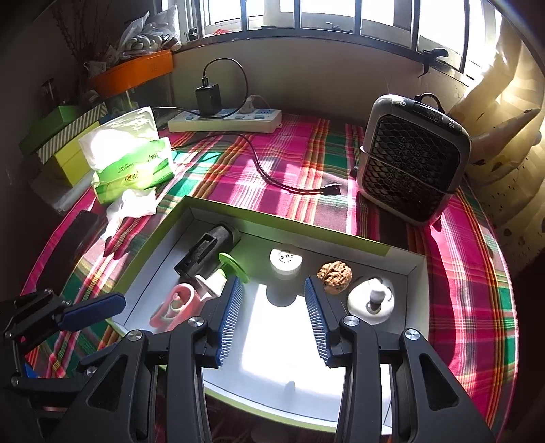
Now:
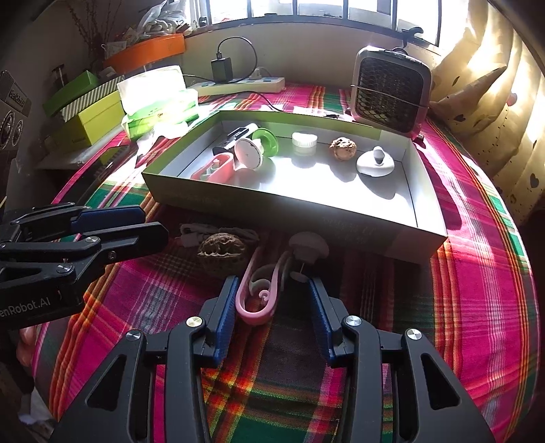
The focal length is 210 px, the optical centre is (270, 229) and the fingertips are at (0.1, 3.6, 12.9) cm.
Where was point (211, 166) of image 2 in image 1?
[171, 304]
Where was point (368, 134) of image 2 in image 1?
[372, 248]
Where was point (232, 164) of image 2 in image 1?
[195, 302]
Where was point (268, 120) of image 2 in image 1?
[245, 218]
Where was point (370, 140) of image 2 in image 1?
[372, 255]
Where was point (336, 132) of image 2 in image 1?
[329, 244]
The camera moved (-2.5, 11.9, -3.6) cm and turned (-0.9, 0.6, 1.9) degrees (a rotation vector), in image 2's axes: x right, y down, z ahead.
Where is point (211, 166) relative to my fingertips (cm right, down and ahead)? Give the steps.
Match in image 1: (171, 304)
Lens distortion: too large to triangulate
Depth by eye ≈ 18.4 cm
Right of the camera ≈ -5.5 cm
Down from the camera ≈ -5.9 cm
Offset = (right, down, depth) - fingertips = (-5.5, -5.9, 18.4) - (0.1, 3.6, 12.9) = (-5.6, -9.5, 5.5) cm
Between the fingers? no
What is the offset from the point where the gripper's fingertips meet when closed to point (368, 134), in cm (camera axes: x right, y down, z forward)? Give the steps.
Match in image 1: (372, 248)
Lens distortion: too large to triangulate
Depth by eye ≈ 20.3 cm
Right of the camera ≈ 11.2 cm
Down from the camera ≈ -10.9 cm
Offset = (right, down, depth) - fingertips = (11.2, -10.9, 20.3) - (0.1, 3.6, 12.9) = (11.1, -14.5, 7.4) cm
Between the fingers? no
